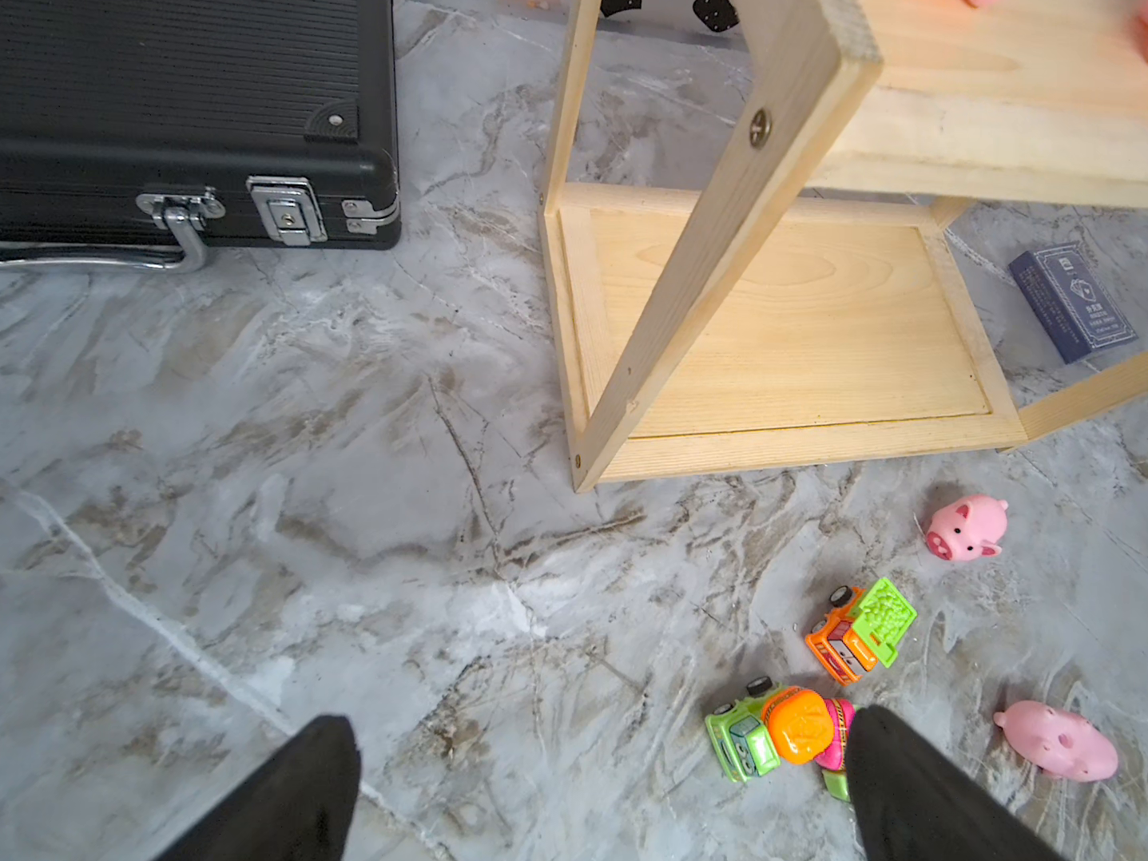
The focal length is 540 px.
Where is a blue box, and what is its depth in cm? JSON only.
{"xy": [1081, 318], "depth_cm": 41.0}
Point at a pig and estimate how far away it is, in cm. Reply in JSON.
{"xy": [1054, 737], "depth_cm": 27.9}
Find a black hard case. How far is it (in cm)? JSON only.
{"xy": [69, 71], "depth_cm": 24.2}
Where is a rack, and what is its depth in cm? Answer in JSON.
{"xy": [772, 327], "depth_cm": 33.5}
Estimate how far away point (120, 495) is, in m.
0.24
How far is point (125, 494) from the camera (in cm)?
24.3
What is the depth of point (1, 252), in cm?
25.9
